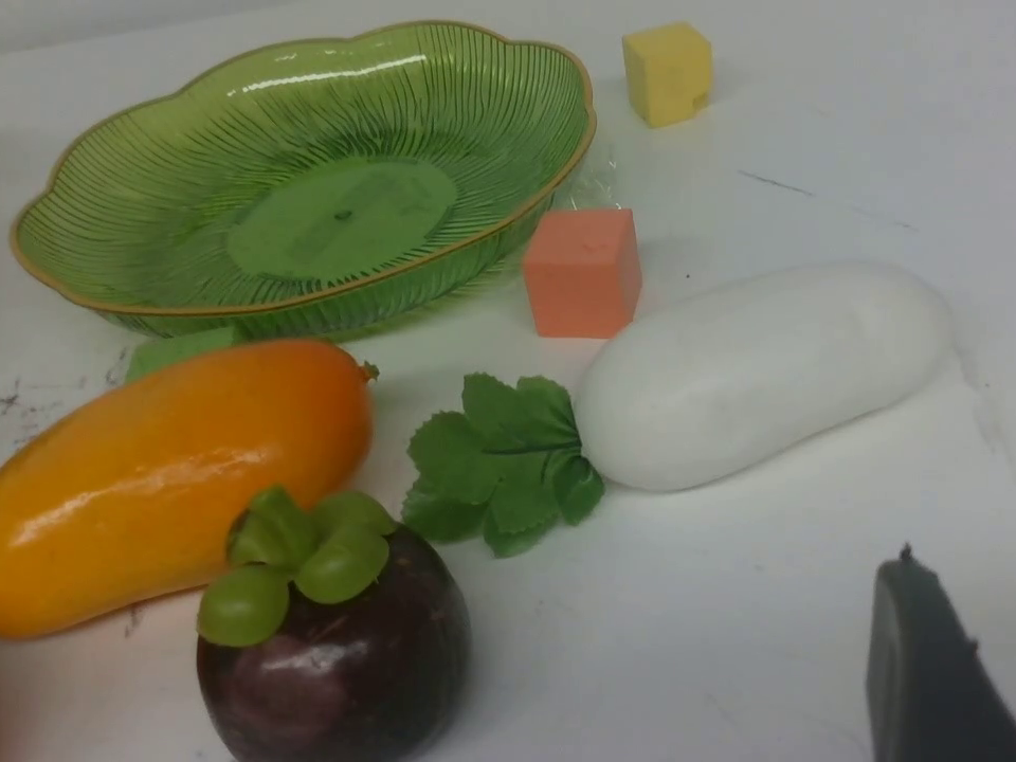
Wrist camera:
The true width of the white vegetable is 5.5 cm.
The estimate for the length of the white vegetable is 12.5 cm.
